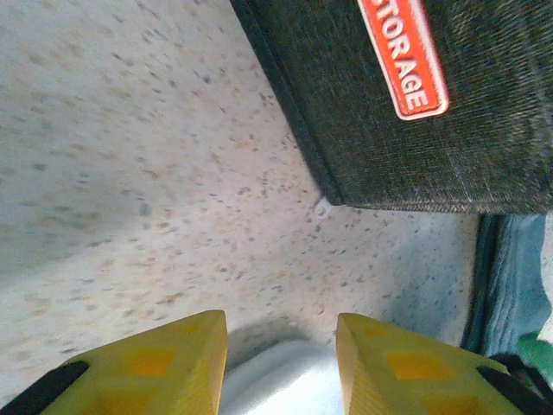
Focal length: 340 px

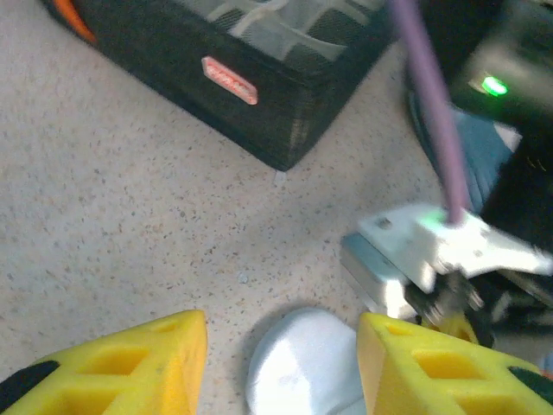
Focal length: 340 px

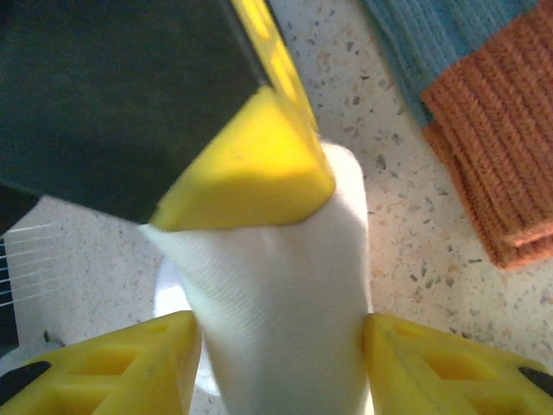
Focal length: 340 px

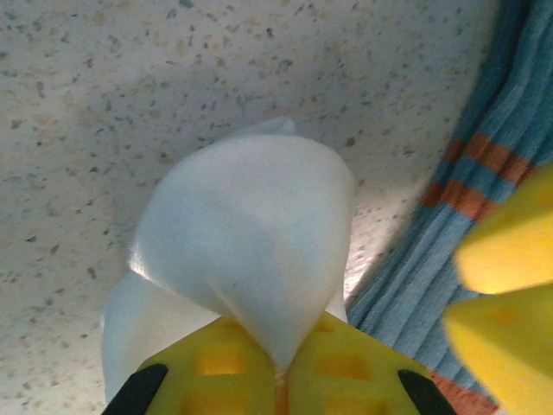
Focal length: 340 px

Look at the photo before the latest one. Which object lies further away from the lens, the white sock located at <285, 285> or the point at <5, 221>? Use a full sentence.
Of the white sock located at <285, 285> and the point at <5, 221>, the one sitting further away is the point at <5, 221>.
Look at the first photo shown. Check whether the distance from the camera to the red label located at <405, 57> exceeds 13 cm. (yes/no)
No.
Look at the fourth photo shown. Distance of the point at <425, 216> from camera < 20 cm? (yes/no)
Yes.
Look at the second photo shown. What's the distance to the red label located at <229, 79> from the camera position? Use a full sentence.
The distance from the camera to the red label located at <229, 79> is 23.4 cm.
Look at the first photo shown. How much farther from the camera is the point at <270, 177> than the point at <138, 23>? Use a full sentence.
The point at <270, 177> is more remote from the camera than the point at <138, 23> by 2.9 cm.
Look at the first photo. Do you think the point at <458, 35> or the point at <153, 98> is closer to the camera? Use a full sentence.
Checking the point at <458, 35> against the point at <153, 98>, the one with less depth is the point at <458, 35>.
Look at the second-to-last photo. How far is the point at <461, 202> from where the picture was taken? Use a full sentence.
Looking through the camera, the point at <461, 202> is about 8.2 cm away.
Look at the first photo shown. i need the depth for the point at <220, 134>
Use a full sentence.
The z-distance from the camera to the point at <220, 134> is 15.0 cm.
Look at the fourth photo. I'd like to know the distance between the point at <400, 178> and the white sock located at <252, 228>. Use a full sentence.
The straight-line distance between the point at <400, 178> and the white sock located at <252, 228> is 8.8 cm.
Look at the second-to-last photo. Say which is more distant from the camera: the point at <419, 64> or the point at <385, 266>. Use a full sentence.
Comparing the point at <385, 266> and the point at <419, 64>, the more distant object is the point at <385, 266>.
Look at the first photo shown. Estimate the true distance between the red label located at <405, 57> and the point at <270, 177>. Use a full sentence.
As the crow flies, the red label located at <405, 57> to the point at <270, 177> is 8.0 cm.
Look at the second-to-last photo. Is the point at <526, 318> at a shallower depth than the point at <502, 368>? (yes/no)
No.
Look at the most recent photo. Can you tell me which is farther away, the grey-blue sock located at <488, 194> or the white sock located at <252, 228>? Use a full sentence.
Of the grey-blue sock located at <488, 194> and the white sock located at <252, 228>, the camera is farther from the grey-blue sock.
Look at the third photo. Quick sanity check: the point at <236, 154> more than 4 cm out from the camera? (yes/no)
Yes.
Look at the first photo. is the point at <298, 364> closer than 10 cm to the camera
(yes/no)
No.
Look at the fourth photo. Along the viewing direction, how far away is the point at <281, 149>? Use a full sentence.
The point at <281, 149> is at a depth of 7.2 cm.
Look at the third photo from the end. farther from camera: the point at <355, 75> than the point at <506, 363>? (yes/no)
Yes.
